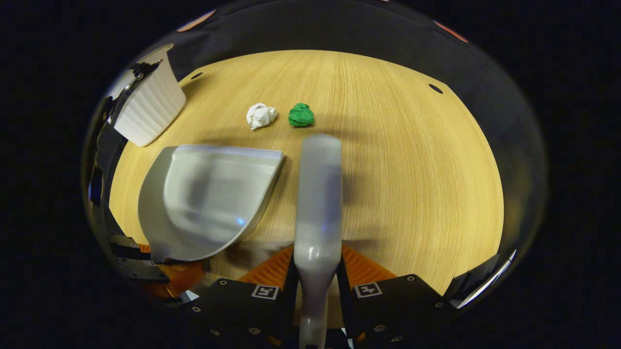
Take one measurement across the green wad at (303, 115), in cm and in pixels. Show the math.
True size: about 3.2 cm
Edges: (288, 115), (314, 115)
Size in the image = 314 - 288 = 26 px
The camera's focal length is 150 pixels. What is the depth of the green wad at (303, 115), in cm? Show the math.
Distance from the camera = focal length * true size / size in the image = 150 * 3.2 / 26 = 18.5 cm
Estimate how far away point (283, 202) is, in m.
0.159
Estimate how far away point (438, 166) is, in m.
0.171
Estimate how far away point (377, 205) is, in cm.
15.5
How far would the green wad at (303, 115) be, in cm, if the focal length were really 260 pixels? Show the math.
Distance from the camera = focal length * true size / size in the image = 260 * 3.2 / 26 = 32.0 cm
